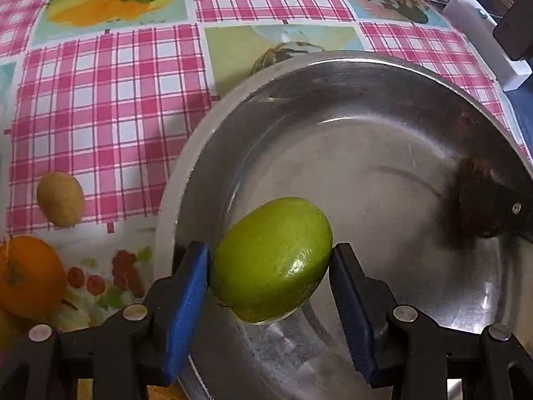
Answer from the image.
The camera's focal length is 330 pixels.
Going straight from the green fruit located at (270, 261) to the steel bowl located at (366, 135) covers 11.6 centimetres.
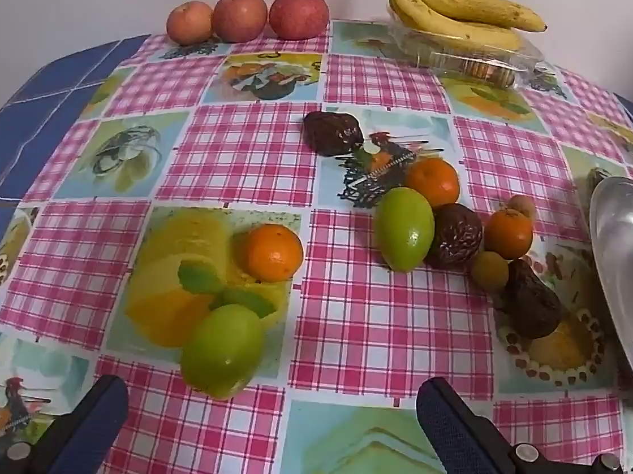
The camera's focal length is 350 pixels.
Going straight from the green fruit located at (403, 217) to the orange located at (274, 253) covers 7.8 centimetres.
